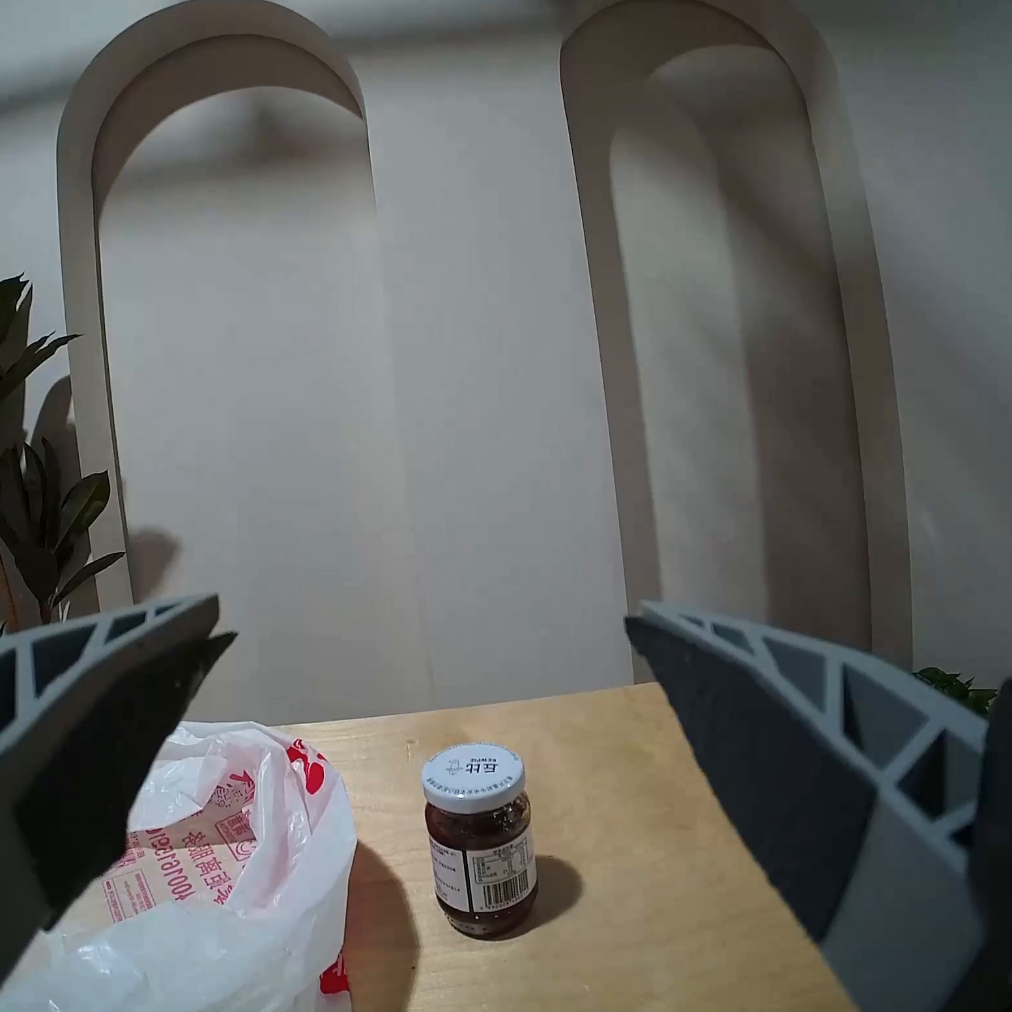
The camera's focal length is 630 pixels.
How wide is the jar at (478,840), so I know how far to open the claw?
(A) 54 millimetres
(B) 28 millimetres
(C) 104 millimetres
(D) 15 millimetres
A

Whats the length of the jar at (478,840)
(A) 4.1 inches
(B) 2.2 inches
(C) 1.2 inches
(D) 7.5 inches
A

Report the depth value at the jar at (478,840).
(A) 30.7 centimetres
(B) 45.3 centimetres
A

